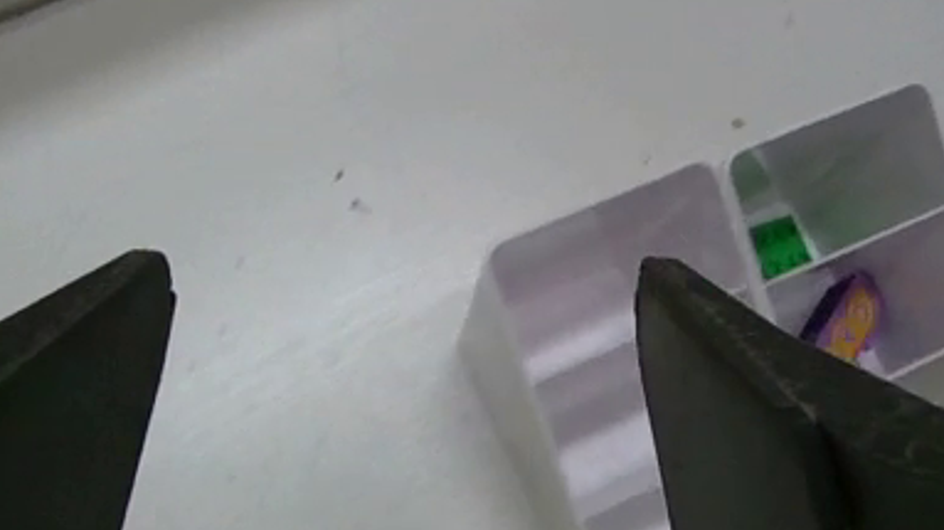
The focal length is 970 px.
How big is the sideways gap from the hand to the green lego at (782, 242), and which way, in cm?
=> 17.9 right
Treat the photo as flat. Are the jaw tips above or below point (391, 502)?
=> above
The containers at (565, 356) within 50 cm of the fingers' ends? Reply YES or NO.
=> YES
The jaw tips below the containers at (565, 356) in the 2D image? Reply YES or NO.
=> NO
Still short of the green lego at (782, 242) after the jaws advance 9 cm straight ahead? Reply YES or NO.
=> YES
